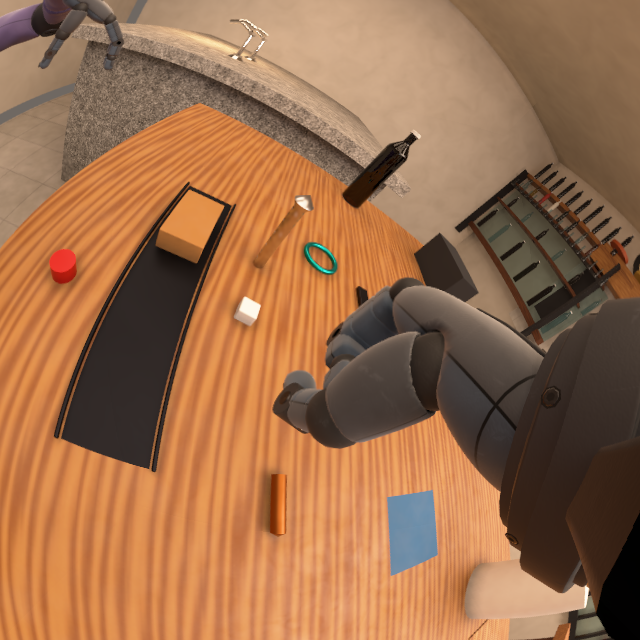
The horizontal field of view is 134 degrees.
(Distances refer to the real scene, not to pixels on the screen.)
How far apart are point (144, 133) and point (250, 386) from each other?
0.610m

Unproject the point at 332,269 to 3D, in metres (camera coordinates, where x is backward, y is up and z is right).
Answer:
(-0.558, 0.105, 0.026)

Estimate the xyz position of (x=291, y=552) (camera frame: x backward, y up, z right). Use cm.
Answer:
(-23.1, -26.6, -3.3)

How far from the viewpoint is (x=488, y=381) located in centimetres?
4.8

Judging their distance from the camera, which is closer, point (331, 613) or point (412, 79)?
point (331, 613)

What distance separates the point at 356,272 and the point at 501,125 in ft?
14.546

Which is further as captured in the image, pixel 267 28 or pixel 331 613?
pixel 267 28

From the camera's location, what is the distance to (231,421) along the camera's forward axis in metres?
0.285

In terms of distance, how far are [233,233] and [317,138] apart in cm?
110.0

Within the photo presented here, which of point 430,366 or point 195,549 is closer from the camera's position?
point 430,366

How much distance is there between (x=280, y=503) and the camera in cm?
24.7

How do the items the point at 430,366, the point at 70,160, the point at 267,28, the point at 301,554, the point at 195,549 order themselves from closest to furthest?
the point at 430,366, the point at 195,549, the point at 301,554, the point at 70,160, the point at 267,28

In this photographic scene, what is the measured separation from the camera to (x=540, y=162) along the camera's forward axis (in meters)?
3.061

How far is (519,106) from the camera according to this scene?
2405 millimetres

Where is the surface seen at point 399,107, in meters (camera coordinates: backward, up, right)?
(-2.804, 2.881, 1.078)

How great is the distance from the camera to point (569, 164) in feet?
8.635

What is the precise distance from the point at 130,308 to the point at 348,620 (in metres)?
0.489

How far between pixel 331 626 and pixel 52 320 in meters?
0.491

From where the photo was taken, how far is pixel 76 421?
17.5cm

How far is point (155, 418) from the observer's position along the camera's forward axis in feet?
0.764

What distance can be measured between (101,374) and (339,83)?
154.50 inches

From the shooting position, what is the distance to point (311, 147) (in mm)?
1241

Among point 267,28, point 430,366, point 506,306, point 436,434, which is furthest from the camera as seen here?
point 506,306
